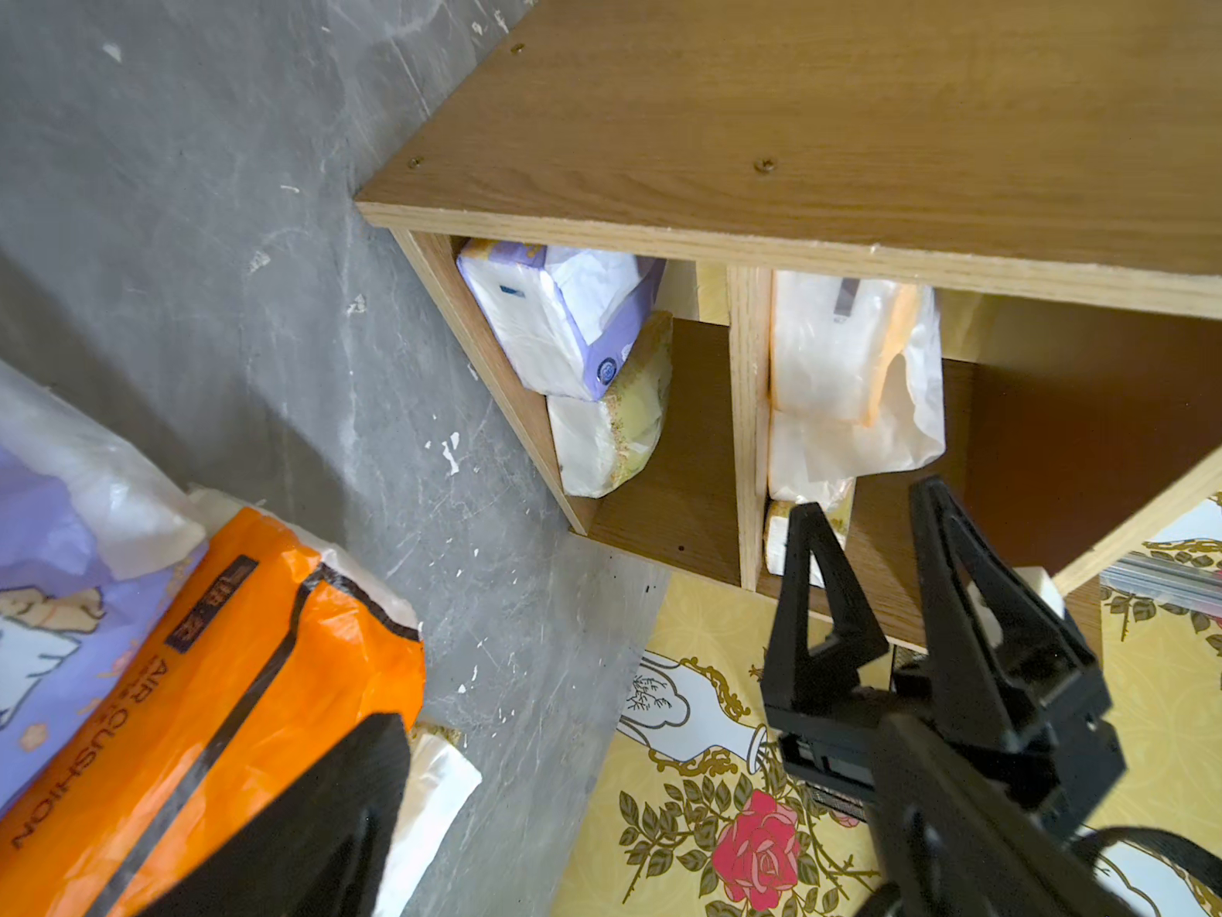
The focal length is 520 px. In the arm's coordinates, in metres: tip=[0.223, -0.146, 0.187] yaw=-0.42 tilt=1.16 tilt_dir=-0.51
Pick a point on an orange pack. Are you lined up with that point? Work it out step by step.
Orange pack: at (274, 655)
Where the gripper would land if lowered straight down: (174, 537)
Offset right in the image ≈ -0.002 m
Offset up in the image ≈ -0.029 m
Image right, in the arm's axes = (cos(yaw), sin(yaw)) = (cos(-0.42), sin(-0.42)) = (0.913, -0.408)
Image up, in the arm's axes = (-sin(yaw), cos(yaw)) = (0.408, 0.913)
Move = offset right × image right + offset up × image up = -0.002 × (0.913, -0.408) + (-0.029) × (0.408, 0.913) = (-0.014, -0.026) m
New position = tip + move = (0.223, -0.146) + (-0.014, -0.026) = (0.209, -0.172) m
Length of the move = √((-0.014)² + (-0.026)²) = 0.030 m
Lined up (within 0.02 m)? 0.030 ≥ 0.02, so no
